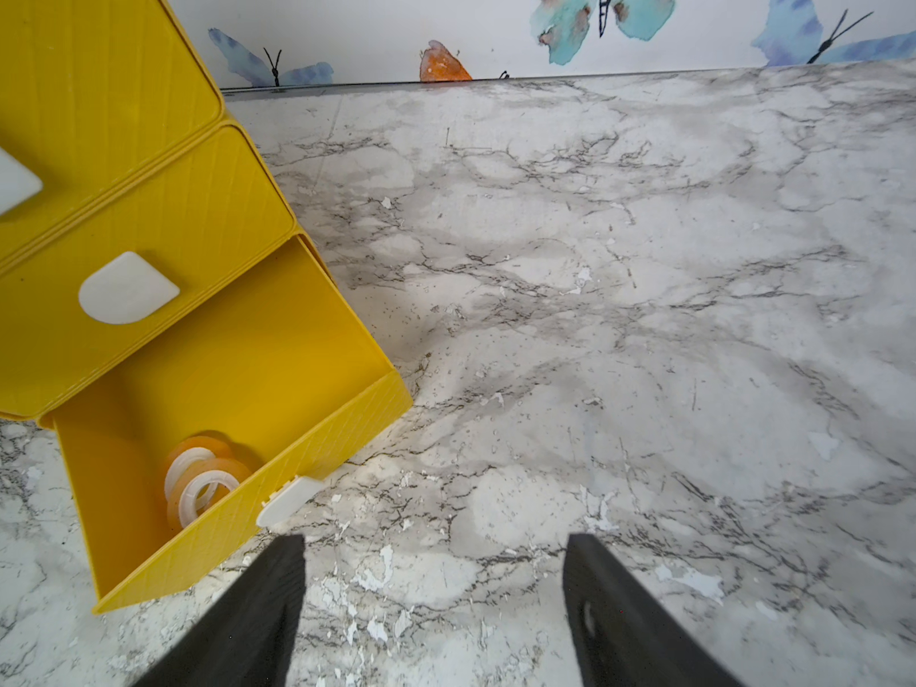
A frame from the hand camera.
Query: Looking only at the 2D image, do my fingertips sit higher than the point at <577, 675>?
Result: Yes.
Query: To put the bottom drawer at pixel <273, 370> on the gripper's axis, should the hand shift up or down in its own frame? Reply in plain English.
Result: In the gripper frame, pointing straight at the bottom drawer at pixel <273, 370> requires the gripper to move down.
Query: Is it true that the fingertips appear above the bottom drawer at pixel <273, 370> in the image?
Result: No.
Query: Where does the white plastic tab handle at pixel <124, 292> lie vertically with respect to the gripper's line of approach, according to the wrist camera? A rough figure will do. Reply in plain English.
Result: On the wrist cam picture, the white plastic tab handle at pixel <124, 292> is away from where the fingers aim, vertically, by 2 cm up.
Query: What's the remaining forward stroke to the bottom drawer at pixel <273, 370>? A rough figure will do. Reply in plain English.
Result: Moving straight along its axis, the tool tip reaches the level of the bottom drawer at pixel <273, 370> after 19 cm.
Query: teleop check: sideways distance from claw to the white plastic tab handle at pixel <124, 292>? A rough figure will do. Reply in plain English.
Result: To be in line with the white plastic tab handle at pixel <124, 292>, the fingertips should slide 15 cm left.
